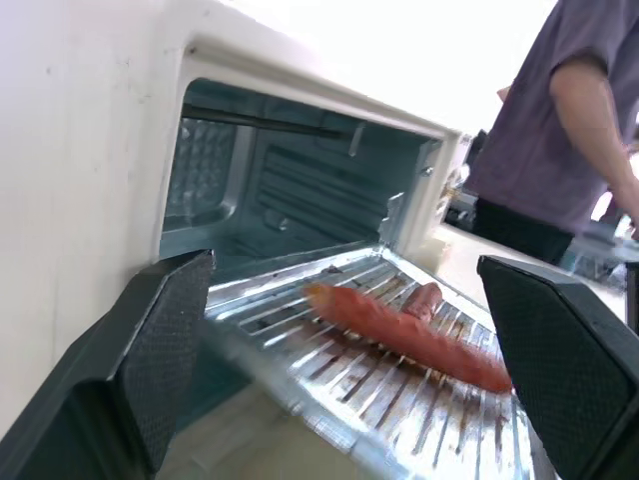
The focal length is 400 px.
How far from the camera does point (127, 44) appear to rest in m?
0.099

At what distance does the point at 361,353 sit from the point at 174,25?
16.7cm

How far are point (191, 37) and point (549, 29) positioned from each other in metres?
1.043

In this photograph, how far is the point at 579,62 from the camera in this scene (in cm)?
83.6

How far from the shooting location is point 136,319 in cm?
6.6

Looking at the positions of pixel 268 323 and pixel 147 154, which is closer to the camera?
pixel 147 154

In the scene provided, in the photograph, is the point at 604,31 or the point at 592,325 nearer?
the point at 592,325

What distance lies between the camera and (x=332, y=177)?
0.406 metres

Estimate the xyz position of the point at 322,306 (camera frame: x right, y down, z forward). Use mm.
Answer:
(2, 36, 216)

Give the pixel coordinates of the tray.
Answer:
[329, 380]

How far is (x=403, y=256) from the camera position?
38.4 cm

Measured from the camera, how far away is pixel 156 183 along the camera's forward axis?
0.114 metres

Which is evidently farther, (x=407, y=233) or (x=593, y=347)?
(x=407, y=233)

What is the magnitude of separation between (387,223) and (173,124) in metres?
0.299

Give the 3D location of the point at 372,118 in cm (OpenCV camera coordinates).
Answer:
(3.1, -7.1, 22.8)

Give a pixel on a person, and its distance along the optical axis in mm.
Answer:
(559,131), 886 mm

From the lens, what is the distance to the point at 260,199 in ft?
1.427

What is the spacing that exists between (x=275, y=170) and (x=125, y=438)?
1.243 feet

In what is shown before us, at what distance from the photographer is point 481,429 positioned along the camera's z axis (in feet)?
0.593
